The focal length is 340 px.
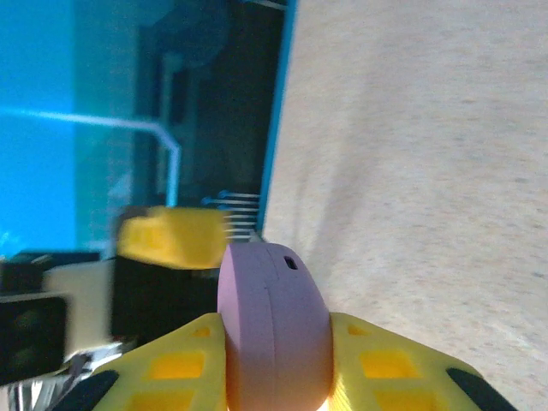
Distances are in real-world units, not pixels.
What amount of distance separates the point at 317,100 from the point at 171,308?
469mm

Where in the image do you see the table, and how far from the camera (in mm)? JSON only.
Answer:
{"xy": [411, 171], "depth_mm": 374}

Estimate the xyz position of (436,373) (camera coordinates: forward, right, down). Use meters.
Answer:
(0.061, 0.029, 0.030)

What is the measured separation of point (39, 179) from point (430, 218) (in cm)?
71.0

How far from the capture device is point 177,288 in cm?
20.5

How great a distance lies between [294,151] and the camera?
653mm

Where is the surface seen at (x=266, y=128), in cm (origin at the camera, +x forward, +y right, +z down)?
(80.1, -2.0, -19.3)

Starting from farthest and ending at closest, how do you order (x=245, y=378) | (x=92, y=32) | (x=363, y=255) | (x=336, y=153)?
(x=92, y=32) → (x=336, y=153) → (x=363, y=255) → (x=245, y=378)

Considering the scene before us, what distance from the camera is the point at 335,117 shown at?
52.3cm

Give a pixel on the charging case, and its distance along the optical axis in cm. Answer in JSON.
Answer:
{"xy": [272, 309], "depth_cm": 8.1}

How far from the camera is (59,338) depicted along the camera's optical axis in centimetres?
17.2

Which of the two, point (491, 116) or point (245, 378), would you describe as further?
point (491, 116)

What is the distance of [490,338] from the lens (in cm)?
28.3

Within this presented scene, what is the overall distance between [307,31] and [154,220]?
1.899ft

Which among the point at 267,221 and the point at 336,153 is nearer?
the point at 336,153

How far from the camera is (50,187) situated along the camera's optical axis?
67.5 cm

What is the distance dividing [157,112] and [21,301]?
2.006ft

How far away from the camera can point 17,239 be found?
2.230 feet

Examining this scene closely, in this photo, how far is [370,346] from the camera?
7.1 centimetres
